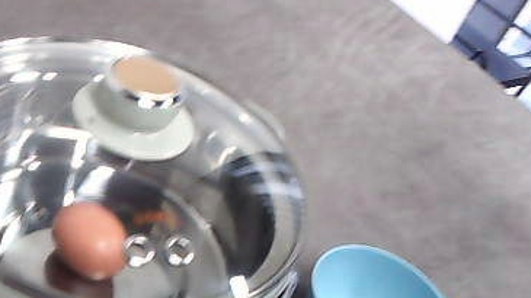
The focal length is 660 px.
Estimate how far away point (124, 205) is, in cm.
50.0
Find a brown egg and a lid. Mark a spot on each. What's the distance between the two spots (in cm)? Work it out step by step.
Brown egg: pixel (89, 233), depth ≈ 41.8 cm
Lid: pixel (26, 128), depth ≈ 43.8 cm
Difference in the image plane ≈ 8.3 cm
Depth difference = 43.8 - 41.8 = 2.0 cm
Total distance = √(difference in the image plane² + depth difference²) = √(8.3² + 2.0²) = 8.5 cm
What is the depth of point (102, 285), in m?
0.437
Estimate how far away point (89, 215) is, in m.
0.427
